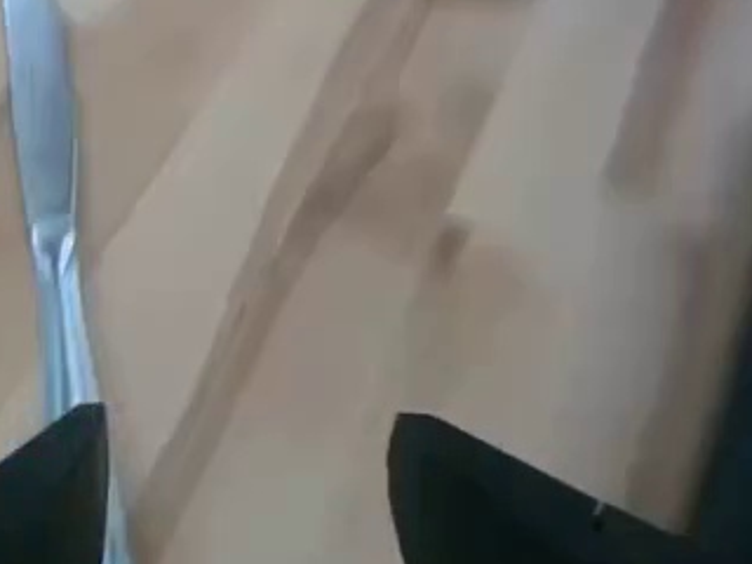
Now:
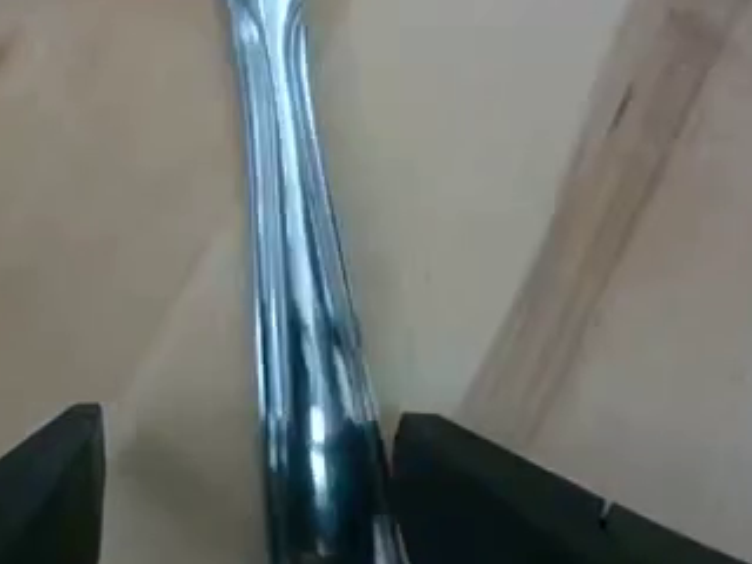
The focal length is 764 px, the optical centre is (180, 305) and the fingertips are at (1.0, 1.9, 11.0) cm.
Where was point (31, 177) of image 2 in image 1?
out of view
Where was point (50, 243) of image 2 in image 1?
out of view
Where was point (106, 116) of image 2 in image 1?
out of view
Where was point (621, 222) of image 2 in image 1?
[239, 371]
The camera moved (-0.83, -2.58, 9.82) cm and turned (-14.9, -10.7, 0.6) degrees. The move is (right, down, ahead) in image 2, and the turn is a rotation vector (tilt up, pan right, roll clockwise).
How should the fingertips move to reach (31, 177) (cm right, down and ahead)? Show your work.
Match in image 1: out of view, so can't triangulate
Depth ≈ 11.9 cm
Right of the camera = (x − centre x) × depth / focal length = (31 − 180) × 11.9 / 764 = -2.3 cm
Down from the camera = (y − centre y) × depth / focal length = (177 − 305) × 11.9 / 764 = -2.0 cm
Offset = (right, down, depth) − fingertips = (-2.3, -2.0, 11.9) − (1.0, 1.9, 11.0) = (-3.3, -3.9, 0.9) cm
Is that point where the fingertips would close? no
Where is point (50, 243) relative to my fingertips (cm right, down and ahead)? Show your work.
Match in image 1: out of view, so can't triangulate
Depth ≈ 11.8 cm
Right of the camera = (x − centre x) × depth / focal length = (50 − 180) × 11.8 / 764 = -2.0 cm
Down from the camera = (y − centre y) × depth / focal length = (243 − 305) × 11.8 / 764 = -1.0 cm
Offset = (right, down, depth) − fingertips = (-2.0, -1.0, 11.8) − (1.0, 1.9, 11.0) = (-3.0, -2.9, 0.8) cm
Is that point where the fingertips would close? no
